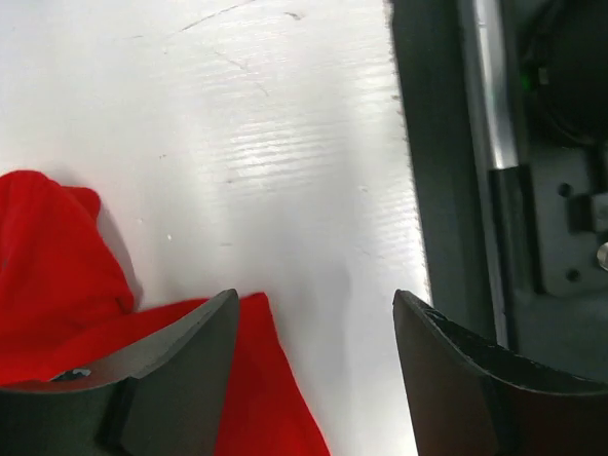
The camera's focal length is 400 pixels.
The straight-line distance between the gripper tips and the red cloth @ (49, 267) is 4 inches.
